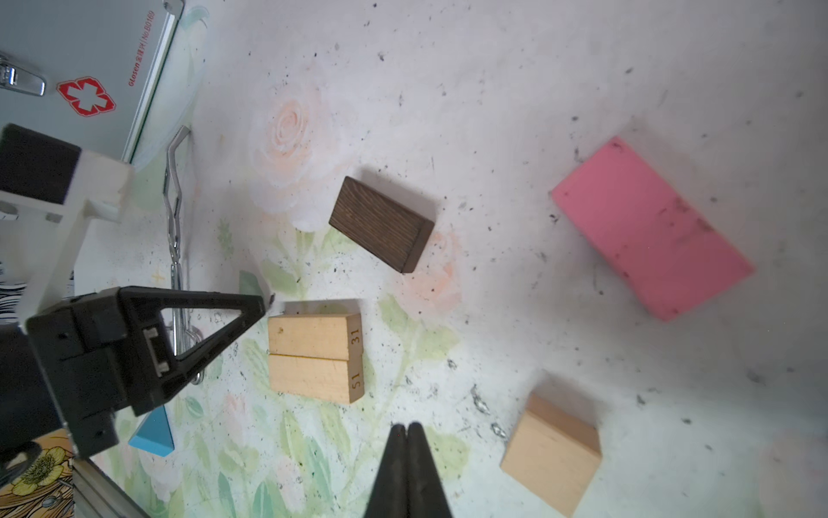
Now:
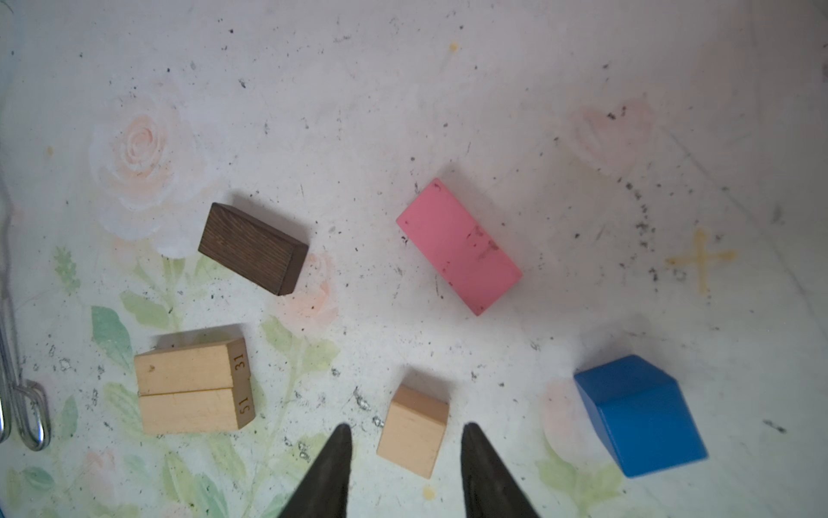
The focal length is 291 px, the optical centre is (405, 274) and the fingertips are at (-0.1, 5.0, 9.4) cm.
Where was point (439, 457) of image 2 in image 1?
[585, 494]
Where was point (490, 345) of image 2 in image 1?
[672, 365]
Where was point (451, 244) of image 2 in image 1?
[633, 222]
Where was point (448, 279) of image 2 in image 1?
[623, 268]
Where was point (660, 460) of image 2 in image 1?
out of view
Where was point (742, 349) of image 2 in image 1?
out of view
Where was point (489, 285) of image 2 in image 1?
[693, 281]
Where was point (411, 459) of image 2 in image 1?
[545, 486]
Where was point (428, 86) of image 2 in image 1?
[606, 25]
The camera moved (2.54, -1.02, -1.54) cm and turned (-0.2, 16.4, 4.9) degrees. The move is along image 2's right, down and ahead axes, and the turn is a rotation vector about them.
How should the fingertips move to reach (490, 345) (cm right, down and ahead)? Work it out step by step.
Same point in image 1: (672, 365)
Lens distortion: small
Without the rotation = (672, 365) rotated by (0.2, -16.4, -4.9) degrees = (553, 332)
Parallax in x = 553 - 490 = 63 px
Pixels from centre = 553 - 405 = 148 px
Depth = (focal length × move right - pixels from centre × move ahead) / parallax = (291 × 2.54 - 148 × (-1.54)) / 63 = (739.14 - (-227.92)) / 63 = 967.06 / 63 = 15.4 cm
Right of the camera ≈ 4.4 cm
Down from the camera ≈ 3.5 cm
From the fingertips = (right, down, depth) - fingertips = (4.4, 3.5, 15.4) - (-0.1, 5.0, 9.4) = (4.5, -1.5, 6.0) cm
Between the fingers? no
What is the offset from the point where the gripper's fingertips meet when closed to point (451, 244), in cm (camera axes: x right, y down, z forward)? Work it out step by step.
Same point in image 1: (633, 222)
Lens distortion: small
Without the rotation = (633, 222) rotated by (0.2, -16.4, -4.9) degrees = (517, 216)
Parallax in x = 517 - 451 = 66 px
Pixels from centre = 517 - 405 = 112 px
Depth = (focal length × move right - pixels from centre × move ahead) / parallax = (291 × 2.54 - 112 × (-1.54)) / 66 = (739.14 - (-172.48)) / 66 = 911.62 / 66 = 13.8 cm
Right of the camera = (x - centre x) × depth / focal length = (451 - 405) × 13.8 / 291 = 2.2 cm
Down from the camera = (y - centre y) × depth / focal length = (244 - 274) × 13.8 / 291 = -1.4 cm
From the fingertips = (right, down, depth) - fingertips = (2.2, -1.4, 13.8) - (-0.1, 5.0, 9.4) = (2.3, -6.4, 4.4) cm
Between the fingers? no
